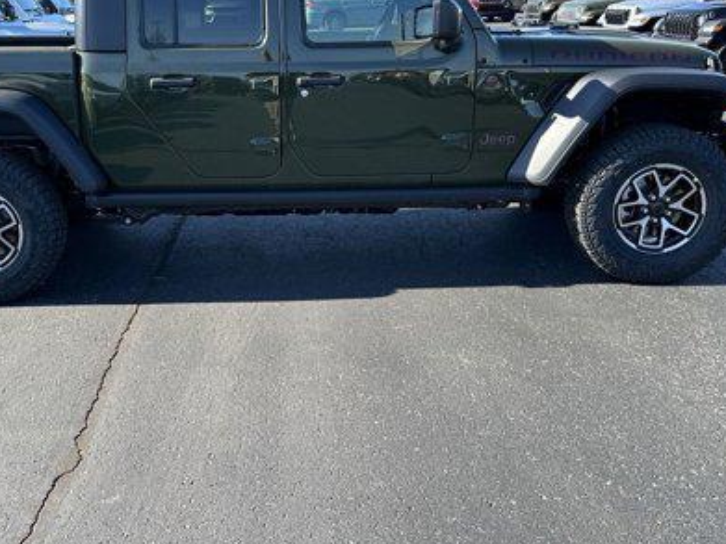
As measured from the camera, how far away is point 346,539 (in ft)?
8.23

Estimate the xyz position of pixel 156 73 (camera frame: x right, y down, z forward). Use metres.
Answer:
(-1.10, -1.06, 3.92)

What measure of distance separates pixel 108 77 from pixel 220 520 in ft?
8.01

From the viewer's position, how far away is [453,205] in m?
4.47

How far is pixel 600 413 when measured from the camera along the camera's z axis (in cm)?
328

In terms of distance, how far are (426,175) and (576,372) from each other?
4.56ft

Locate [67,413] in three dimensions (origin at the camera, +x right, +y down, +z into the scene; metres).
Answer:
(-1.23, 0.59, 3.14)

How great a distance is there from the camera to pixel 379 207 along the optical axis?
14.4ft

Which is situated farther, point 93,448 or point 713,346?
point 713,346

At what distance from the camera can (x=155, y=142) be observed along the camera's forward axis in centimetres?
405

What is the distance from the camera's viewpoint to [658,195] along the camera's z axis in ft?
14.7

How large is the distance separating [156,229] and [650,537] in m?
3.99

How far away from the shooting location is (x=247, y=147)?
4.13m

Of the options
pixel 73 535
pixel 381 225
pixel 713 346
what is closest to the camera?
pixel 73 535

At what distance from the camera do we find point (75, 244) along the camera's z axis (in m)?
5.21

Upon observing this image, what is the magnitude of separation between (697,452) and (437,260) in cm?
215

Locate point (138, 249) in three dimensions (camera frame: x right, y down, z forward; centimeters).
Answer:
(-154, -15, 511)

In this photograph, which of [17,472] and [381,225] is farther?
[381,225]

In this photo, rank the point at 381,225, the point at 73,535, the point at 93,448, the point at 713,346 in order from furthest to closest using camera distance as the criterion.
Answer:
the point at 381,225, the point at 713,346, the point at 93,448, the point at 73,535

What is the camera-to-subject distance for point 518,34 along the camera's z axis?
4.62 meters

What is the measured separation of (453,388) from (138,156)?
208cm

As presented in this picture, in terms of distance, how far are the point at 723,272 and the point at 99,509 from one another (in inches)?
151
